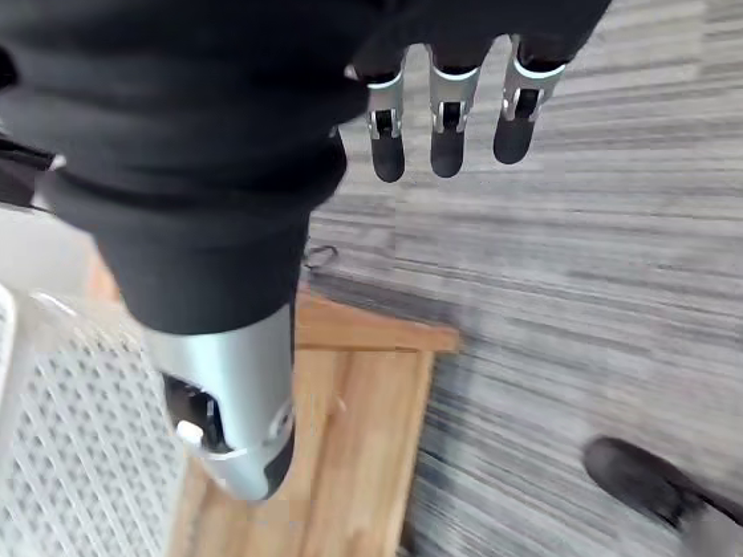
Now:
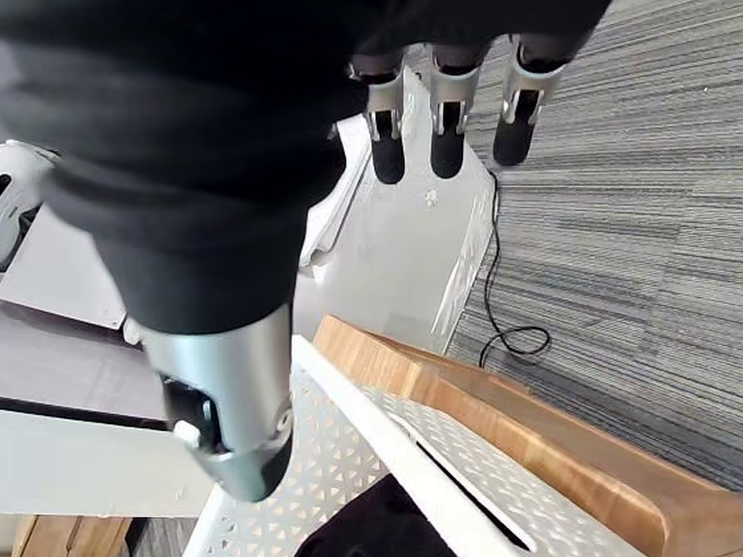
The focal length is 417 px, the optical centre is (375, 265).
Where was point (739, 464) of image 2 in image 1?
[423, 309]
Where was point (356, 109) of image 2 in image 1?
on the gripper
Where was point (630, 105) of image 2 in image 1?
hidden
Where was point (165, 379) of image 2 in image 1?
on the gripper
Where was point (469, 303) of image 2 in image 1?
hidden
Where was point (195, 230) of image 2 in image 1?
on the gripper
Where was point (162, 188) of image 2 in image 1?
on the gripper
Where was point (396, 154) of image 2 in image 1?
on the gripper
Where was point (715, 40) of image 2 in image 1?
out of view
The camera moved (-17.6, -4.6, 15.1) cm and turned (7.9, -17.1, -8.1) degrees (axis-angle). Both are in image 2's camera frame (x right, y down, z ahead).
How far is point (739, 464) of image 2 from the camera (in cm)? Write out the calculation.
Match in image 1: (423, 309)
Lens distortion: small
With the camera's turn undone = (423, 309) rotated by (-7.9, 17.1, 8.1) degrees = (549, 391)
Parallax in x = 549 - 739 = -190 px
Pixels from centre = 549 - 375 = 174 px
Depth = (focal length * move right - pixels from centre * move ahead) / parallax = (417 * (-17.6) - 174 * 15.1) / (-190) = (-7339.2 - 2627.4) / (-190) = -9966.6 / (-190) = 52.5 cm
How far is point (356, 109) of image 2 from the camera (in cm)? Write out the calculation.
Match in image 1: it moves with the camera, so can't triangulate
Estimated depth: about 6.6 cm
